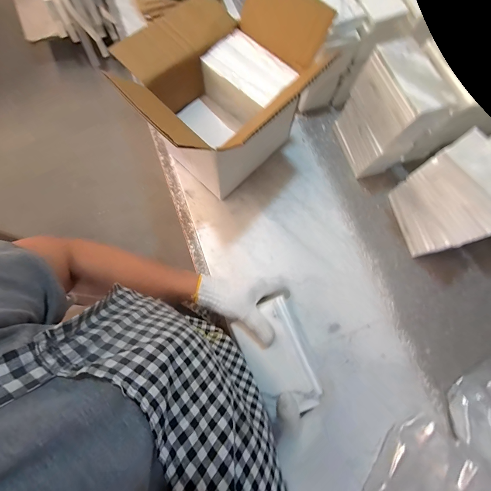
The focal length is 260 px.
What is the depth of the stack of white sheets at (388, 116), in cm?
53.0
